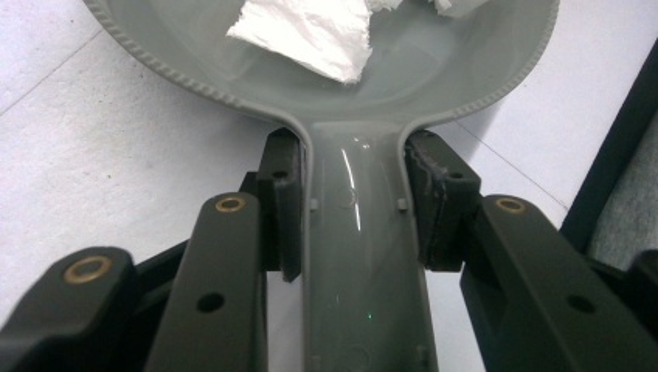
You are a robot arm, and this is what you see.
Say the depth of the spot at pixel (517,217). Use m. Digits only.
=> 0.074
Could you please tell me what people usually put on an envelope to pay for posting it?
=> A postage stamp.
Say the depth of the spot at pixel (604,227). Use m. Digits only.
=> 0.218
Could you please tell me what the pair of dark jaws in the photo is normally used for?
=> They are normally used for gripping and holding objects.
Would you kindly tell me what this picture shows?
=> It shows a dark gripper holding a grey, scoop-like object with crumpled white paper in it.
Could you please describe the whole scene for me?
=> A dark gripper is holding a glossy grey, scoop-like object by its wide handle. Crumpled pieces of white, tissue-like paper lie in its shallow, rounded part. Below is a pale surface with thin lines, and something dark and grey is at the right edge.
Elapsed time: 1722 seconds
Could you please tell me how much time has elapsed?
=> The elapsed time is 1722 seconds.
